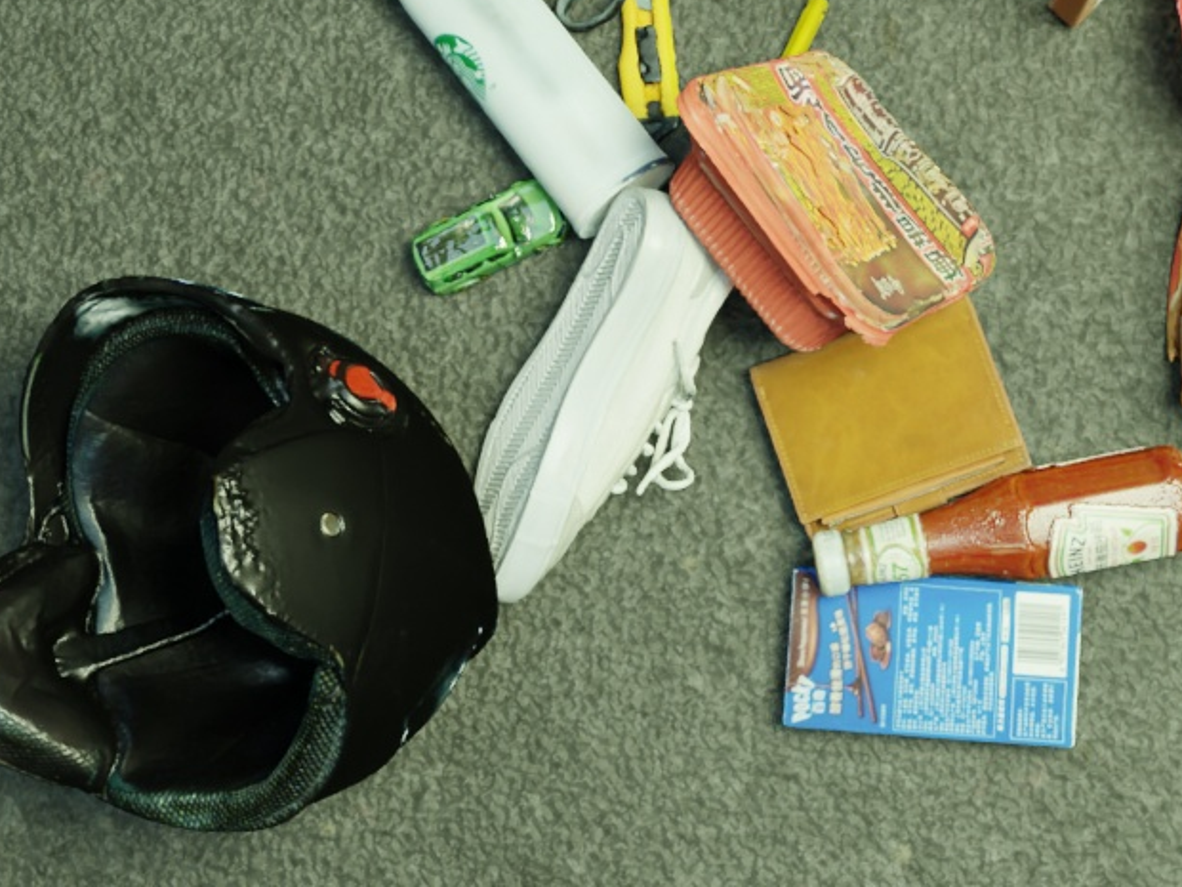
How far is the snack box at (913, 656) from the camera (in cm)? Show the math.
Edges: (786, 647), (1076, 668)
Real span parallel to the image plane ≈ 15.8 cm
Span in the image = √((1076 − 786)² + (668 − 647)²) = 291 px
Focal length ≈ 1750 px
Distance from the camera = focal length × real span / span in the image = 1750 × 15.8 / 291 = 95.0 cm
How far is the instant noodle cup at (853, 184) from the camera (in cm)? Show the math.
Edges: (703, 75), (910, 324)
Real span parallel to the image plane ≈ 17.1 cm
Span in the image = √((910 − 703)² + (324 − 75)²) = 324 px
Distance from the camera = focal length × real span / span in the image = 1750 × 17.1 / 324 = 92.4 cm
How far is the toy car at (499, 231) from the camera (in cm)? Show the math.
Edges: (418, 272), (555, 205)
Real span parallel to the image plane ≈ 8.6 cm
Span in the image = √((555 − 418)² + (272 − 205)²) = 153 px
Distance from the camera = focal length × real span / span in the image = 1750 × 8.6 / 153 = 98.4 cm
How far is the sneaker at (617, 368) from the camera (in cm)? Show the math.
Edges: (701, 244), (501, 602)
Real span parallel to the image plane ≈ 22.3 cm
Span in the image = √((701 − 501)² + (602 − 244)²) = 410 px
Distance from the camera = focal length × real span / span in the image = 1750 × 22.3 / 410 = 95.2 cm
